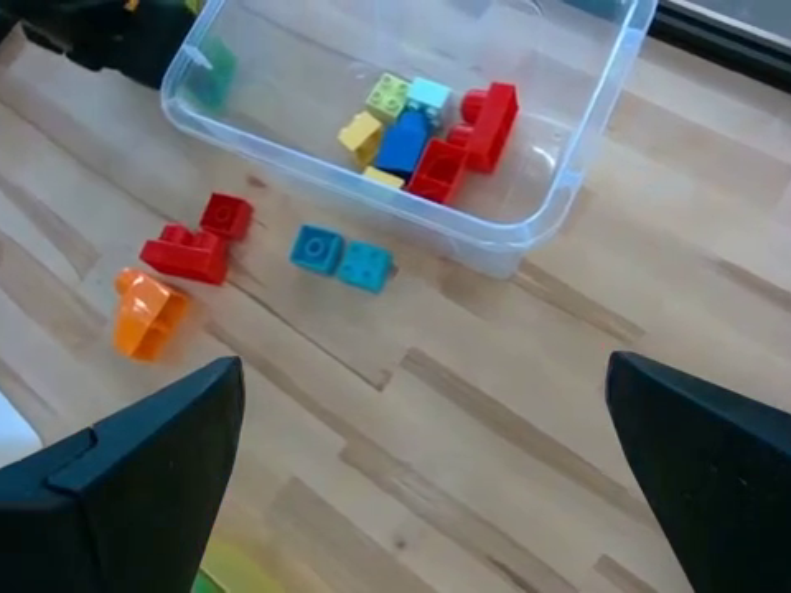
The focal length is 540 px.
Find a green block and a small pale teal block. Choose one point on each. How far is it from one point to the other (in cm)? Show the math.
Green block: at (384, 101), depth ≈ 43.8 cm
Small pale teal block: at (429, 96), depth ≈ 42.2 cm
Gap in the image plane ≈ 3.5 cm
Depth gap = 43.8 - 42.2 = 1.6 cm
Total distance = √(gap in the image plane² + depth gap²) = √(3.5² + 1.6²) = 3.8 cm
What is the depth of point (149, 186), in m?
0.493
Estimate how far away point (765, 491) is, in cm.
6.9
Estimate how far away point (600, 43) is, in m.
0.444
